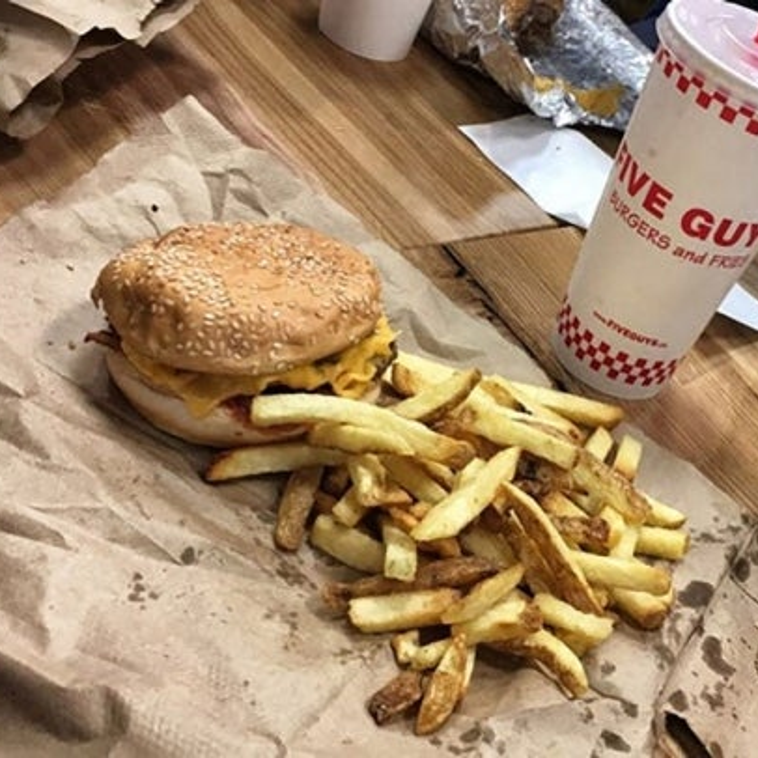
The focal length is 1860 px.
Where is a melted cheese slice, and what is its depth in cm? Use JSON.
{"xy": [299, 378], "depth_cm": 73.8}
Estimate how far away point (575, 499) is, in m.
0.76
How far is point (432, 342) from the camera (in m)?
0.83
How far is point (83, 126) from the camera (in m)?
0.85
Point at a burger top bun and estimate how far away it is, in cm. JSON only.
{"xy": [239, 295], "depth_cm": 72.4}
